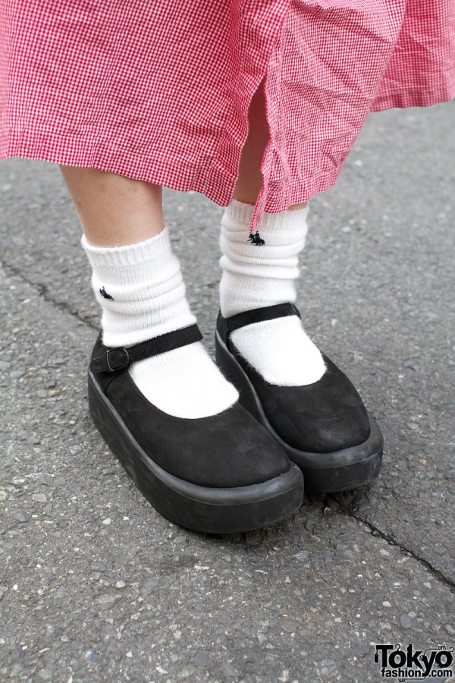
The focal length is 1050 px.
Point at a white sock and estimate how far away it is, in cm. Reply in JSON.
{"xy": [152, 314], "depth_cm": 91.3}
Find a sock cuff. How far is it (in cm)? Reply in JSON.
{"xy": [127, 252], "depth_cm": 88.2}
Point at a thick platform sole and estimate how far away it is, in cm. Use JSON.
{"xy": [192, 495], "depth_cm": 87.3}
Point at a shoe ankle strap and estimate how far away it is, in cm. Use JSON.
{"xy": [143, 350], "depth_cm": 92.9}
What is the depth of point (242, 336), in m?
0.997
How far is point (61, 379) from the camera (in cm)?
109.7
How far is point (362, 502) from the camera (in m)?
0.949
